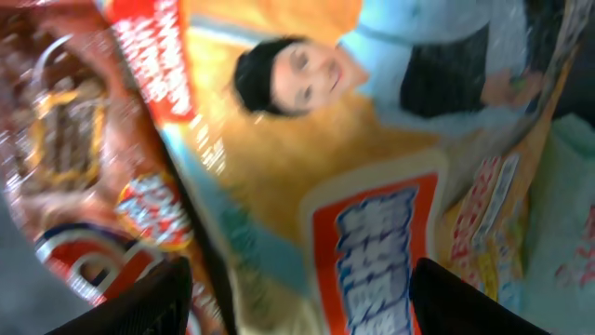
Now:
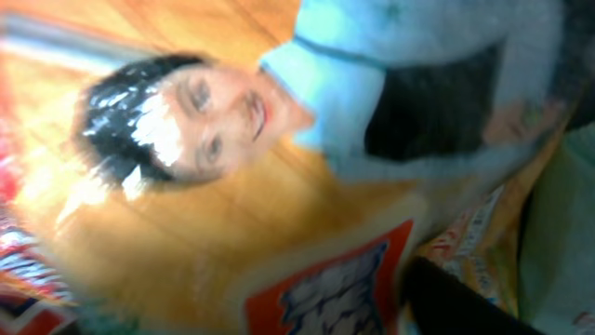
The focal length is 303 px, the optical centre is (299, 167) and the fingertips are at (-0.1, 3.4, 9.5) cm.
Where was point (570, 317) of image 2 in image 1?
[550, 271]
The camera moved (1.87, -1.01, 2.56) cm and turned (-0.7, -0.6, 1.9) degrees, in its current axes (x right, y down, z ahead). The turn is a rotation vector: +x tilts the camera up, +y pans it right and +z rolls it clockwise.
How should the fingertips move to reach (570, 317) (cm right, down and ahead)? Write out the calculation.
In image 1: (550, 271)
Lens distortion: small
Corrected for the turn = (550, 271) rotated by (0.7, 0.6, -1.9) degrees = (558, 259)
Disparity in y = 259 - 317 = -58 px
Pixels from centre = 259 - 167 = 92 px
Depth = (focal length * move down - pixels from centre * move ahead) / disparity = (303 * (-1.01) - 92 * 2.56) / (-58) = (-306.03 - 235.52) / (-58) = -541.55 / (-58) = 9.3 cm
Right of the camera = (x - centre x) * depth / focal length = (570 - 299) * 9.3 / 303 = 8.3 cm
Down from the camera = (y - centre y) * depth / focal length = (317 - 167) * 9.3 / 303 = 4.6 cm
From the fingertips = (right, down, depth) - fingertips = (8.3, 4.6, 9.3) - (-0.1, 3.4, 9.5) = (8.4, 1.2, -0.2) cm
Is that point where the fingertips would close? no
